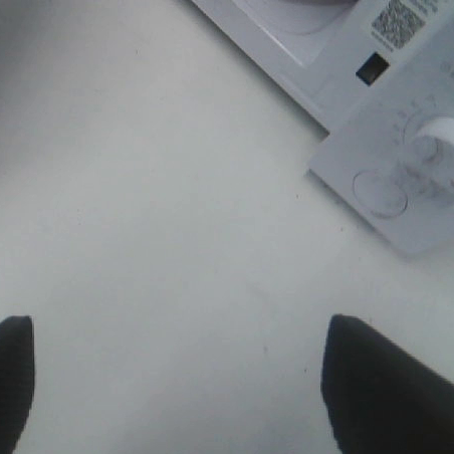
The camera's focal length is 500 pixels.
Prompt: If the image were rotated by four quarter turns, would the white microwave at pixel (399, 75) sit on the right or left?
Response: right

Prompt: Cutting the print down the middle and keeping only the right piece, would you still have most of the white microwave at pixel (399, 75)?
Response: yes

